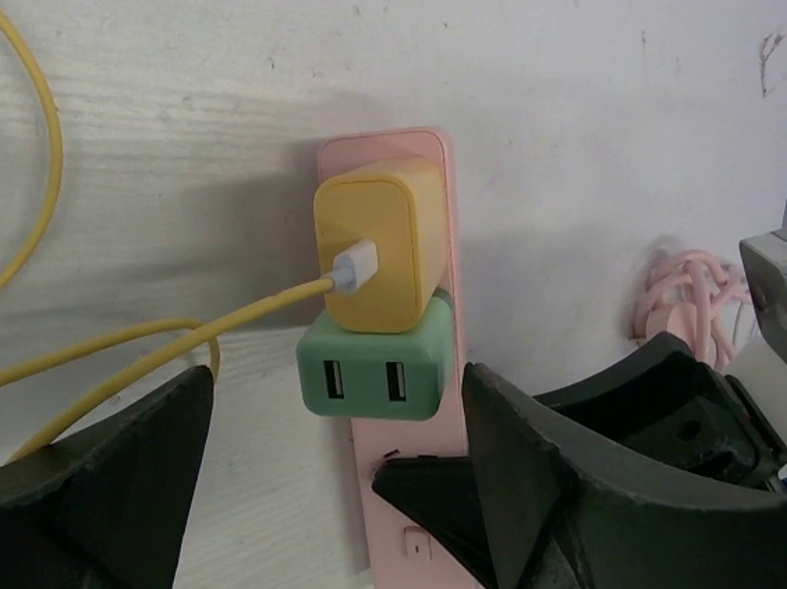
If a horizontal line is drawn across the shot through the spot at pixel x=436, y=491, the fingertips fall above it.
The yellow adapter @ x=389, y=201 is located 4.8 centimetres from the end effector's fingertips.
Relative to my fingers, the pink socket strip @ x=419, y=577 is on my right.
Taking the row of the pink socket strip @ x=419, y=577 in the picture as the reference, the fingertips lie above it.
